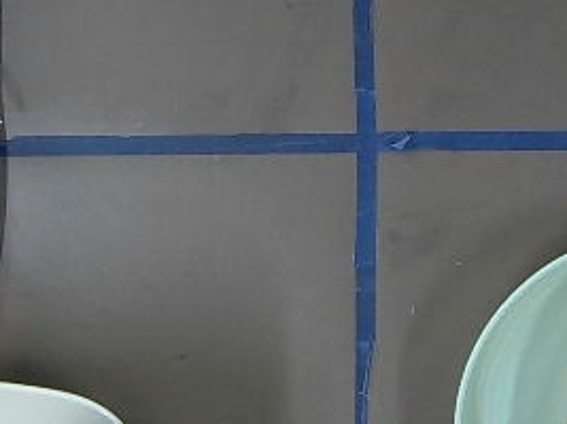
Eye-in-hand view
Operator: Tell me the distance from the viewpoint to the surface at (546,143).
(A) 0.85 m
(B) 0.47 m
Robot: B
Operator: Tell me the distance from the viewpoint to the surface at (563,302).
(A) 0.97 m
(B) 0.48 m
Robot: B
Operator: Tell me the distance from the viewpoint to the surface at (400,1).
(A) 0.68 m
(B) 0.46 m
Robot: B
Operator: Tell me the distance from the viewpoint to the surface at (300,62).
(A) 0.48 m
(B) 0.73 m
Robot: A
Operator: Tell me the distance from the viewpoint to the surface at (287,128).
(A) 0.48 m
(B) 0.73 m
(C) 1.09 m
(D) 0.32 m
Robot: A
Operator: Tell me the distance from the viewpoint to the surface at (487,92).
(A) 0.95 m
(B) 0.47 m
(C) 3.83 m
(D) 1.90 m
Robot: B
